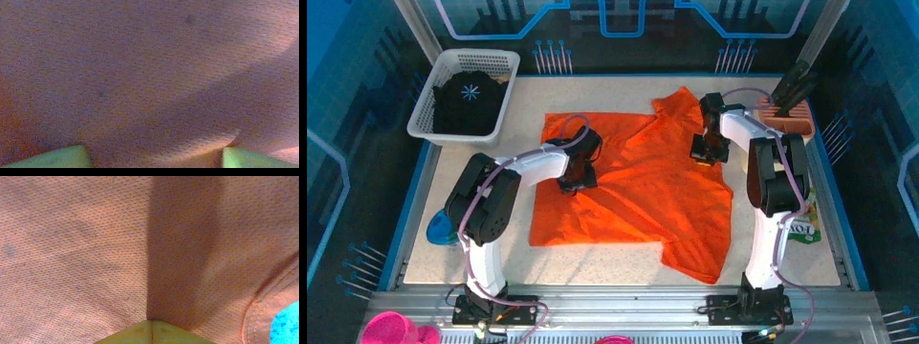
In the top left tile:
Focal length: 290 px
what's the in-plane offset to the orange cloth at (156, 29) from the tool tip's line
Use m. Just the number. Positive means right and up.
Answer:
0.001, 0.042
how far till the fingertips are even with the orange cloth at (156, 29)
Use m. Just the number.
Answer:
0.012
